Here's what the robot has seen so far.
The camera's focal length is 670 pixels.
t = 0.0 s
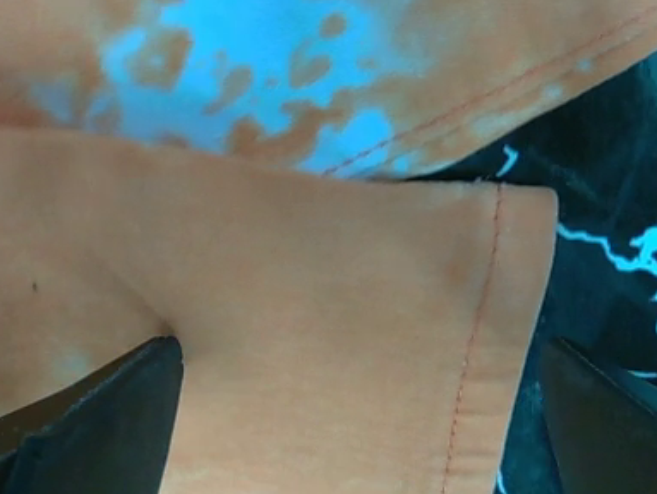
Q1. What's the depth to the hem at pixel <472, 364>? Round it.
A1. About 16 centimetres

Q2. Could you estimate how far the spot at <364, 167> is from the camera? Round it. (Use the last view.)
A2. About 14 centimetres

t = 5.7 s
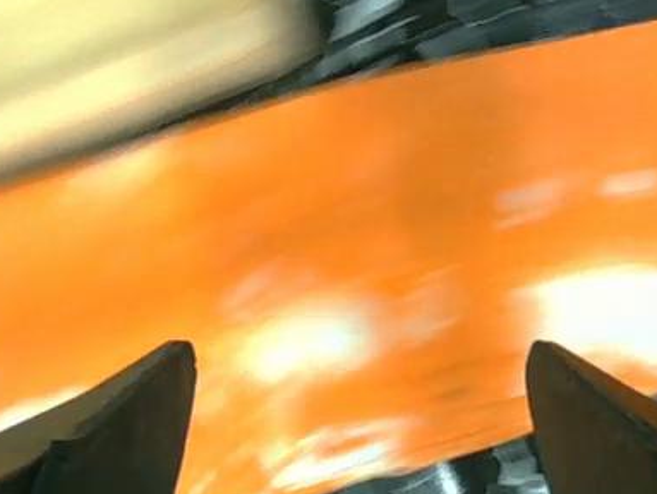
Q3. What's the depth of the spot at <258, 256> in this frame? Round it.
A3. About 30 centimetres

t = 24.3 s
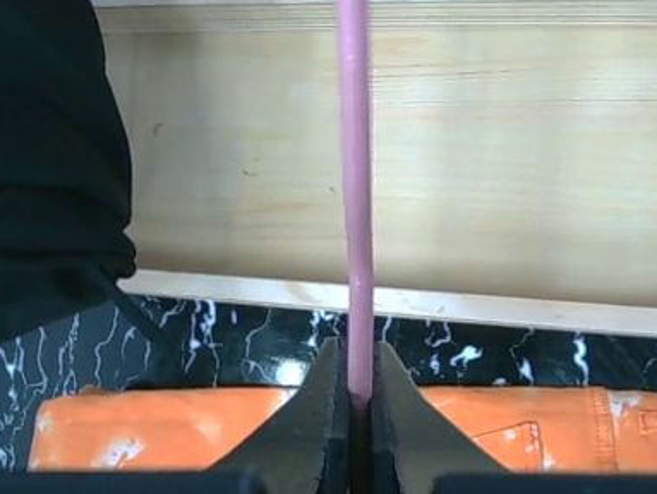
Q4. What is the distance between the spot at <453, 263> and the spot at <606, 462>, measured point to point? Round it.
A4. About 17 centimetres

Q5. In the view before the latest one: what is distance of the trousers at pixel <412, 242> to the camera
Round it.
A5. About 30 centimetres

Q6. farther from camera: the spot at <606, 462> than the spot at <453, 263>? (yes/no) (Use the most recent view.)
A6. No

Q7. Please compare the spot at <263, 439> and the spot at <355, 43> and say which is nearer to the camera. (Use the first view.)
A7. The spot at <355, 43>

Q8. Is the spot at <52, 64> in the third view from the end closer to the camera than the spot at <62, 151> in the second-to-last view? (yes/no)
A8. Yes

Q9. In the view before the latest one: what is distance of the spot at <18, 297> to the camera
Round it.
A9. About 29 centimetres

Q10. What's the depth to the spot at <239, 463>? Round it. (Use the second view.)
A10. About 30 centimetres

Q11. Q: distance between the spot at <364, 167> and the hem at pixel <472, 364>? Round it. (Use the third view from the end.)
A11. About 5 centimetres

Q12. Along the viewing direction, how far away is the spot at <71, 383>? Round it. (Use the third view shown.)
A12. About 56 centimetres

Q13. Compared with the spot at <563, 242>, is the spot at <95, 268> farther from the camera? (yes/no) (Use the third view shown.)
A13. No

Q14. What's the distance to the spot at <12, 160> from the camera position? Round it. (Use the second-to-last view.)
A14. About 28 centimetres

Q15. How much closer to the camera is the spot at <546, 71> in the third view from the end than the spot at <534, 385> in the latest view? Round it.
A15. 33 centimetres

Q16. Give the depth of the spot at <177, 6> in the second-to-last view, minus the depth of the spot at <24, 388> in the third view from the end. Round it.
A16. 14 centimetres

